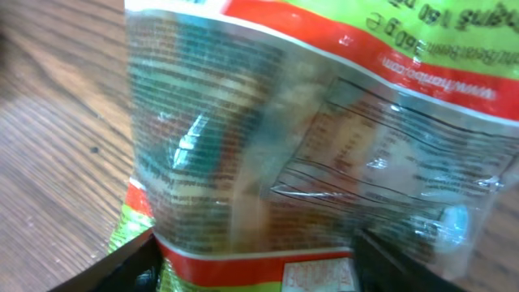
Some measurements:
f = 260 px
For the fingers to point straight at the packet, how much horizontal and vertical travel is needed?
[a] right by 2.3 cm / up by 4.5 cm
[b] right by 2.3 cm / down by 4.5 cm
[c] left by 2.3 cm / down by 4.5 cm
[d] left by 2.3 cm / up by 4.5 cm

a

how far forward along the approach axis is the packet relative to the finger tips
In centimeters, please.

1.0 cm

